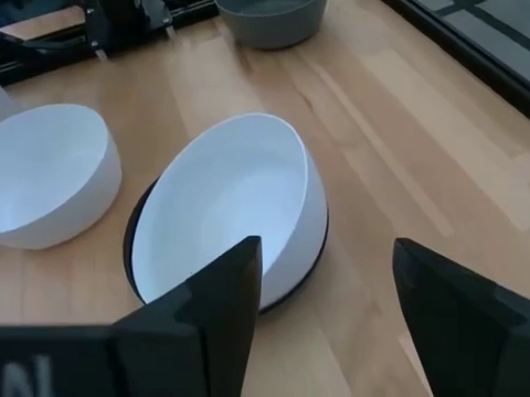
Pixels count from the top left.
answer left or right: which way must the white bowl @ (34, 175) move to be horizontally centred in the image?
right
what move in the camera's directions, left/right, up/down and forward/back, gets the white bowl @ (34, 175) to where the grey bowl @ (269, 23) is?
25.7 cm to the right, 19.6 cm up, 5.6 cm forward
